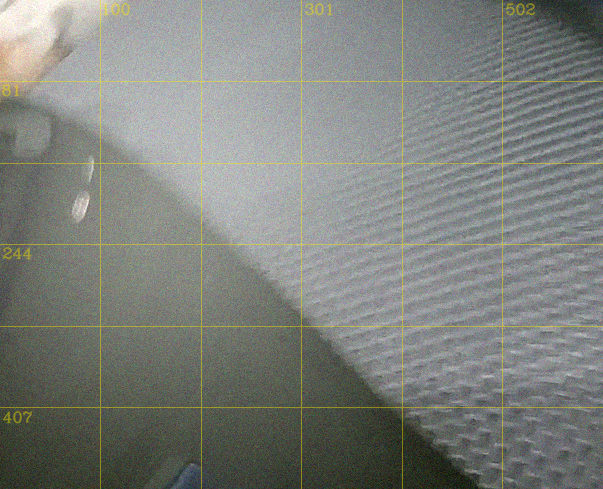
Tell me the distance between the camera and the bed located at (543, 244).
Roughly 166 millimetres

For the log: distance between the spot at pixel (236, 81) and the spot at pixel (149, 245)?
Roughly 106 millimetres

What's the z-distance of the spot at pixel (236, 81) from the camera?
Roughly 297 millimetres

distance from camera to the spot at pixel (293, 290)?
Roughly 205 millimetres

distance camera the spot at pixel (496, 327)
Roughly 161 millimetres

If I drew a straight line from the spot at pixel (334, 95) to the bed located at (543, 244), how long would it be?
Roughly 124 millimetres

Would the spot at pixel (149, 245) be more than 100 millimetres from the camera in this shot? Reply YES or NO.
YES

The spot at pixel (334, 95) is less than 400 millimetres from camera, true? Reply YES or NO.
YES

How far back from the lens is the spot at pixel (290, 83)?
Roughly 271 millimetres

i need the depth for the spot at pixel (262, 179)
Roughly 244 millimetres

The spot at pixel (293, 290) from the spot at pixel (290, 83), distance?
Roughly 116 millimetres

